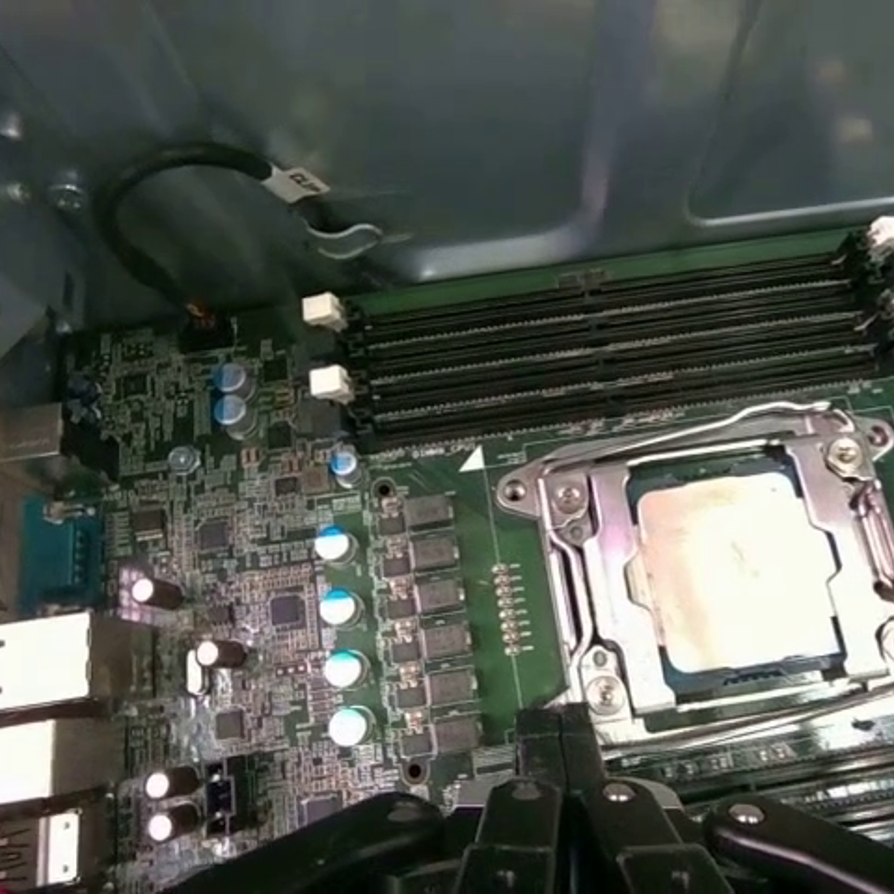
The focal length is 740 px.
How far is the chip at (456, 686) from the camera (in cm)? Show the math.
Physical size ≈ 1.1 cm
Edge pixels: (428, 691), (476, 683)
Size in pixels = √((476 - 428)² + (691 - 683)²) = 49 px
Depth = focal length × physical size / size in pixels = 740 × 1.1 / 49 = 16.6 cm
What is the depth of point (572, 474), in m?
0.182
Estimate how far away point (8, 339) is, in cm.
14.4
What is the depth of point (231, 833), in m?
0.156
